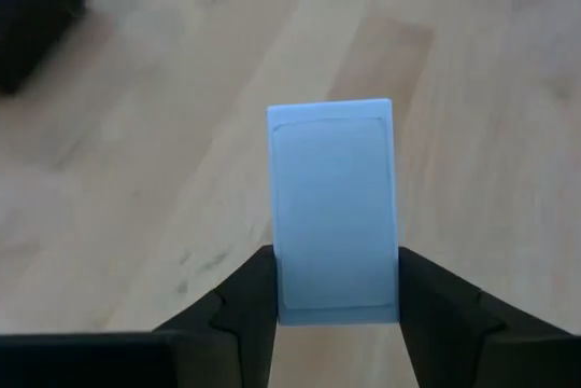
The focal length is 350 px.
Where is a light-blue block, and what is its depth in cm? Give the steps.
Pixel: (332, 178)
Edges: (328, 103), (340, 323)
Size in pixels = sqrt((340 - 328)^2 + (323 - 103)^2) = 220 px
True size: about 6.2 cm
Depth = focal length * true size / size in pixels = 350 * 6.2 / 220 = 9.9 cm
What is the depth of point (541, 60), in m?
0.225
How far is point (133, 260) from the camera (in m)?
0.163
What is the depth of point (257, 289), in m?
0.076
